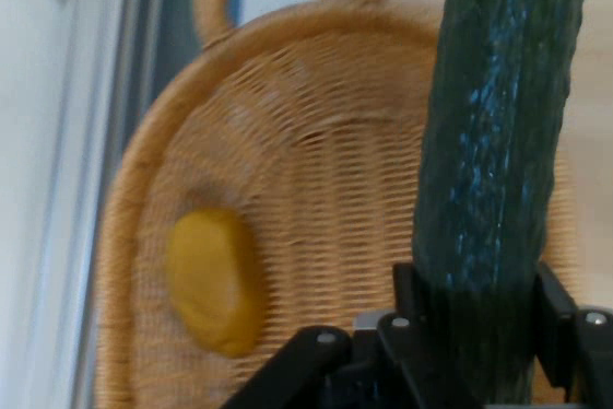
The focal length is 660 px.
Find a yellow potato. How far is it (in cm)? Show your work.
Pixel: (215, 278)
Edge pixels: (197, 209), (235, 358)
Span in the image = √((235 − 197)² + (358 − 209)²) = 154 px
Actual span ≈ 9.0 cm
Depth = focal length × actual span ÷ span in the image = 660 × 9.0 ÷ 154 = 38.6 cm
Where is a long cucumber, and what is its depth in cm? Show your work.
Pixel: (498, 142)
Edge pixels: (421, 147), (553, 165)
Span in the image = √((553 − 421)² + (165 − 147)²) = 133 px
Actual span ≈ 3.1 cm
Depth = focal length × actual span ÷ span in the image = 660 × 3.1 ÷ 133 = 15.4 cm
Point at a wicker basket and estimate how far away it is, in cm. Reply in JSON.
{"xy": [327, 142], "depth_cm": 42.1}
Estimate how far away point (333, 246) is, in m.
0.408
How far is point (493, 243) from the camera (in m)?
0.154
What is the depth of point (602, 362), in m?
0.112
